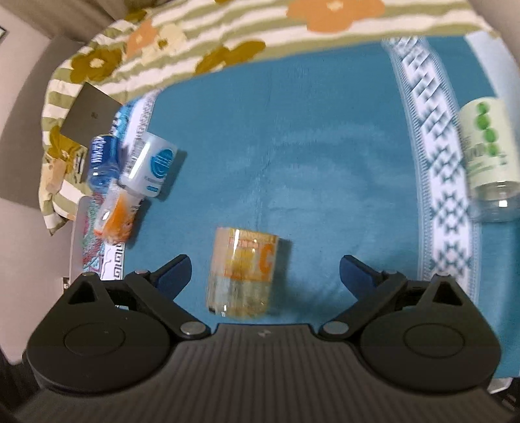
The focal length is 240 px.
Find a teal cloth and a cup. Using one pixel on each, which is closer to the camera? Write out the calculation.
Teal cloth: pixel (293, 156), depth: about 26.2 cm
Cup: pixel (243, 271), depth: about 19.1 cm
Compare the depths: 19.1 < 26.2
Closer to the camera: cup
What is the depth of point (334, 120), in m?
0.252
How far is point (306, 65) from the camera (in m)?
0.284
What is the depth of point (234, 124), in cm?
30.3
